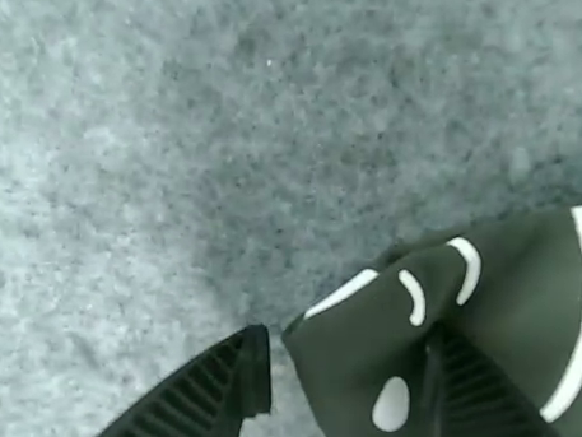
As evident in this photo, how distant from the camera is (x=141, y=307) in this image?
0.125 metres

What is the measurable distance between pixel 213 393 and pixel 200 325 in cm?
2.4

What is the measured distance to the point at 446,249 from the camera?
0.111 m

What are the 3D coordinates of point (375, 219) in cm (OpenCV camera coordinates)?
(1.7, 0.0, 11.9)

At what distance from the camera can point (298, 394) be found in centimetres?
13.0

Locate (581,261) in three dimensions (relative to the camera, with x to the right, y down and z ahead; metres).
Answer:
(0.056, 0.008, 0.110)

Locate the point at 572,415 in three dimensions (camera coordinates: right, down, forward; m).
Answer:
(0.058, 0.041, 0.116)

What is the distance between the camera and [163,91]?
0.369ft

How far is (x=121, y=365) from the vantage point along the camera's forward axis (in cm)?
12.8

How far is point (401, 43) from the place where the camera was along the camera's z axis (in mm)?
110

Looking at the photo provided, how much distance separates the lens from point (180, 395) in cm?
10.2

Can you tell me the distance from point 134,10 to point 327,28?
3.6 cm

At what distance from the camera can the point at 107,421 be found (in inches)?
5.20

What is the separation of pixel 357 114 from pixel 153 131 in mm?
40

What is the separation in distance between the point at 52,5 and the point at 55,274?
0.173ft

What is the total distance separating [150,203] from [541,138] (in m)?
0.079

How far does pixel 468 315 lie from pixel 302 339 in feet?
0.110

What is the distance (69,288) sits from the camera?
124mm
